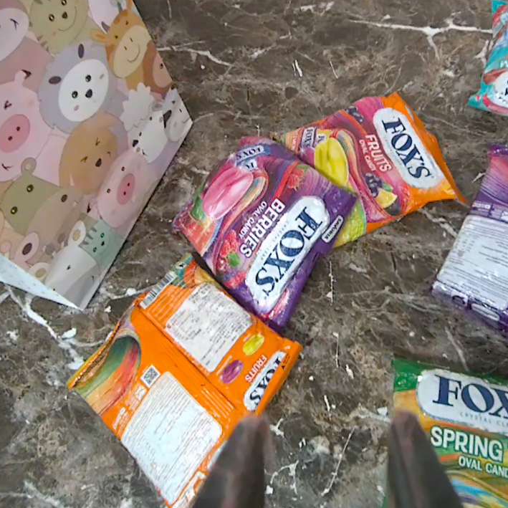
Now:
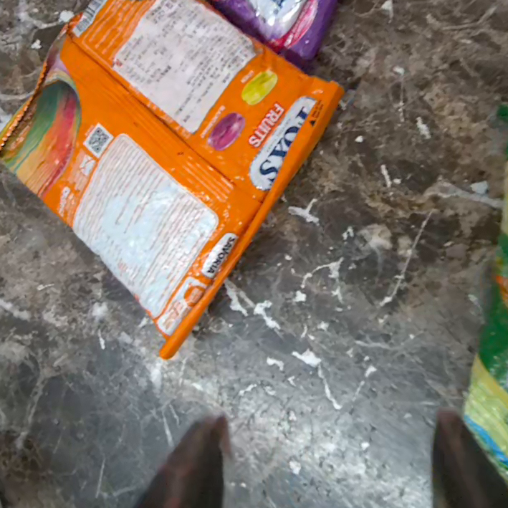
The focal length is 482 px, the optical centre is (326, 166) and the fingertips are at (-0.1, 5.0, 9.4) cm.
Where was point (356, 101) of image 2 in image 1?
[310, 353]
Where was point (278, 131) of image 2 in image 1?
[263, 371]
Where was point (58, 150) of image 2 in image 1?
[121, 381]
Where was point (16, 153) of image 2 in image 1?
[88, 384]
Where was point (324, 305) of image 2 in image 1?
[284, 496]
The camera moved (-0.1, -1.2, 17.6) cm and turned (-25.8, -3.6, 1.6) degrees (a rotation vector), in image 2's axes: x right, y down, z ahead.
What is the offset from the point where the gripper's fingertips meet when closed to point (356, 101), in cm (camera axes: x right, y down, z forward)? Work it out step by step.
Same point in image 1: (310, 353)
Lens distortion: small, but non-square pixels can throw off triangulation
Depth by eye: about 23.3 cm
Right of the camera: about 1.5 cm
Down from the camera: about -3.0 cm
From the fingertips = (right, down, depth) - fingertips = (1.5, -3.0, 23.3) - (-0.1, 5.0, 9.4) = (1.6, -8.0, 13.9) cm
Is that point where the fingertips would close? no
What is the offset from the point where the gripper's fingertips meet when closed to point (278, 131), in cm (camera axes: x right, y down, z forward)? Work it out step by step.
Same point in image 1: (263, 371)
Lens distortion: small, but non-square pixels can throw off triangulation
Depth by eye: about 21.0 cm
Right of the camera = (x - centre x) * depth / focal length = (278 - 326) * 21.0 / 482 = -2.1 cm
Down from the camera = (y - centre y) * depth / focal length = (131 - 166) * 21.0 / 482 = -1.5 cm
From the fingertips = (right, down, depth) - fingertips = (-2.1, -1.5, 21.0) - (-0.1, 5.0, 9.4) = (-2.0, -6.5, 11.6) cm
Is that point where the fingertips would close? no
